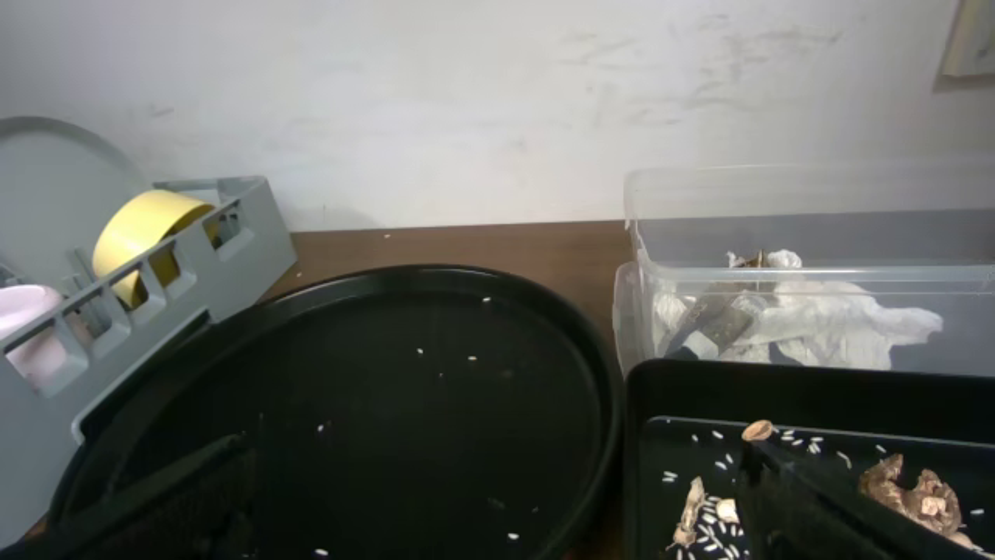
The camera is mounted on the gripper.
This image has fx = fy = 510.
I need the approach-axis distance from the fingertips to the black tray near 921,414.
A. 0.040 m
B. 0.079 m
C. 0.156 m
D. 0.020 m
C. 0.156 m
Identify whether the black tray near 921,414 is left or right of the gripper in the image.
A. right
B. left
A. right
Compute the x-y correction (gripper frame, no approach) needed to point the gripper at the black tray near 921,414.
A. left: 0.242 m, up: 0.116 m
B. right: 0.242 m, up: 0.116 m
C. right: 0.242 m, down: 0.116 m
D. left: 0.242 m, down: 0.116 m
C. right: 0.242 m, down: 0.116 m
